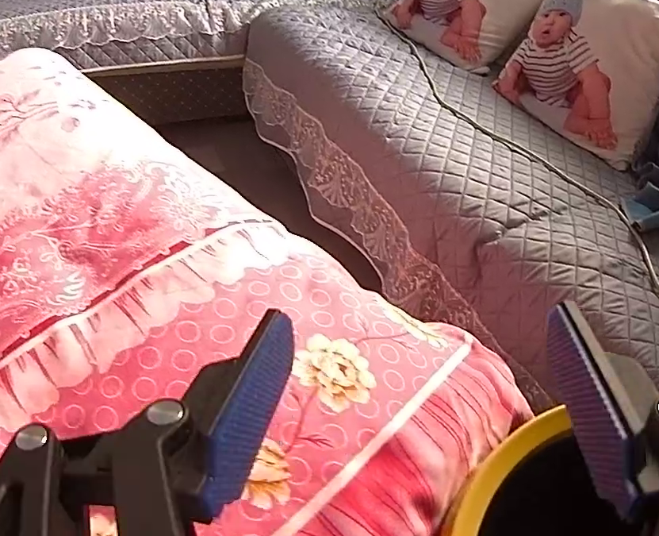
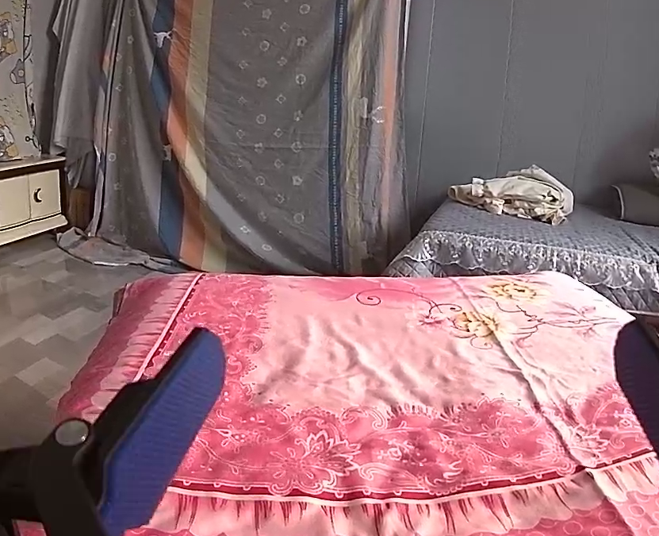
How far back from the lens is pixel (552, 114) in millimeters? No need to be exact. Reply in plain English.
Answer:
2116 millimetres.
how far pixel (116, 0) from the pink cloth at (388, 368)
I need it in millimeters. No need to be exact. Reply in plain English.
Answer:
I'd say 2661 millimetres.
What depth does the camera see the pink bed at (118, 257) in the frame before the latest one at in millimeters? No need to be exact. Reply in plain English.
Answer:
Close to 329 millimetres.
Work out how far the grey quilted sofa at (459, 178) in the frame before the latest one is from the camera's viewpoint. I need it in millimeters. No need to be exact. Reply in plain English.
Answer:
It's about 699 millimetres away.
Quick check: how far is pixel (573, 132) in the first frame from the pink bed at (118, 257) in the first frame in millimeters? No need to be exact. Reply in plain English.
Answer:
About 889 millimetres, straight-line.
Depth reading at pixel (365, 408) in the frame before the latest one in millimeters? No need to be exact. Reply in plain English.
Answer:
About 271 millimetres.
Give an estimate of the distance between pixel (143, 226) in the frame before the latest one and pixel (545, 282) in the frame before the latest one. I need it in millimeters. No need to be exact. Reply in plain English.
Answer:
Just about 473 millimetres.
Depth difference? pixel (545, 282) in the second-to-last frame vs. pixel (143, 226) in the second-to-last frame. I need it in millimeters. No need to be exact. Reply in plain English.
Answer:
Pixel (545, 282) in the second-to-last frame sits 228 millimetres further back.
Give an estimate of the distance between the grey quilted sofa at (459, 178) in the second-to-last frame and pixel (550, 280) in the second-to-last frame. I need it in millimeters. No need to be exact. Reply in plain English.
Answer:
216 millimetres
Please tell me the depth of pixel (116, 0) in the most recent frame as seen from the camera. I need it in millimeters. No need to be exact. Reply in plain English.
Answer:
2265 millimetres from the camera.
